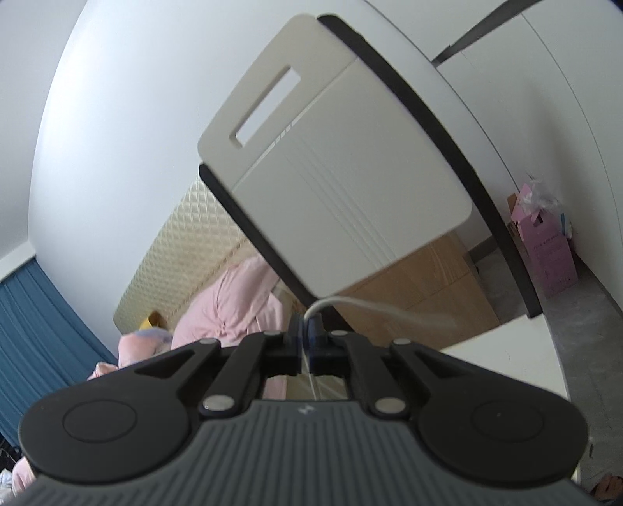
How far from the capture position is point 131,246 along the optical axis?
160.3cm

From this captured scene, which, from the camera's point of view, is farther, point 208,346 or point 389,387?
point 208,346

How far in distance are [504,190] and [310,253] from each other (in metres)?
0.97

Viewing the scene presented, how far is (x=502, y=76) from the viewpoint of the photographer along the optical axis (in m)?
0.41

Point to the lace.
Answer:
(374, 310)

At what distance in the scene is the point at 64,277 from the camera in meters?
2.13

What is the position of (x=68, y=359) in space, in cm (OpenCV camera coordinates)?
(-243.2, 112.0, 211.9)

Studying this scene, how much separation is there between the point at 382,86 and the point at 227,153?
0.26 metres

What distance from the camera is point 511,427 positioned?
0.04 m

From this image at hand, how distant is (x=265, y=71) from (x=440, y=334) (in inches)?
33.10

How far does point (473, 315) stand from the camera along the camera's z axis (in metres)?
0.75

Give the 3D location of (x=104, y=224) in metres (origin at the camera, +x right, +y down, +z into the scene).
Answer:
(-1.328, -0.174, 1.605)

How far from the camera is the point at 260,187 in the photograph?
441 mm

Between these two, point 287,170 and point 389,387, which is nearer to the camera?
point 389,387

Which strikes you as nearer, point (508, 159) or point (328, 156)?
point (328, 156)

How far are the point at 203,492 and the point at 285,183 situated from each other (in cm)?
41.0

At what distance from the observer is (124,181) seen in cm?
141.1

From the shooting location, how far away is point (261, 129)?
39.4 cm
